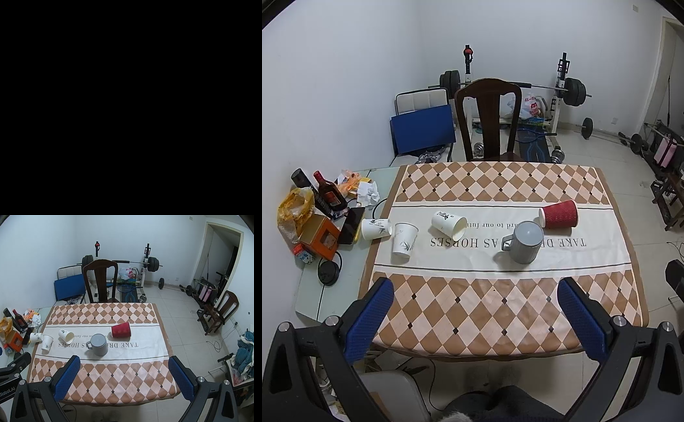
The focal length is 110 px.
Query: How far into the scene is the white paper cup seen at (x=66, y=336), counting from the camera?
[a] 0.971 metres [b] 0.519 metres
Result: [b] 0.519 metres
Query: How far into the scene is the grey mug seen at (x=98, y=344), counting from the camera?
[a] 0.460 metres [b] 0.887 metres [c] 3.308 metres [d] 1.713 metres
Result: [a] 0.460 metres
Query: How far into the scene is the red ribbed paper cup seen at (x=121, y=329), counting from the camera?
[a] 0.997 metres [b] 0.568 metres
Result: [b] 0.568 metres
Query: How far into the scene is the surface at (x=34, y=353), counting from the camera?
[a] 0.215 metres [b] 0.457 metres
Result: [b] 0.457 metres
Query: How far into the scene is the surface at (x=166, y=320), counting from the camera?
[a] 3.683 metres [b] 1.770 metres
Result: [b] 1.770 metres
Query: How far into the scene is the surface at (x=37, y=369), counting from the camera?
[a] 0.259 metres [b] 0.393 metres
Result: [b] 0.393 metres
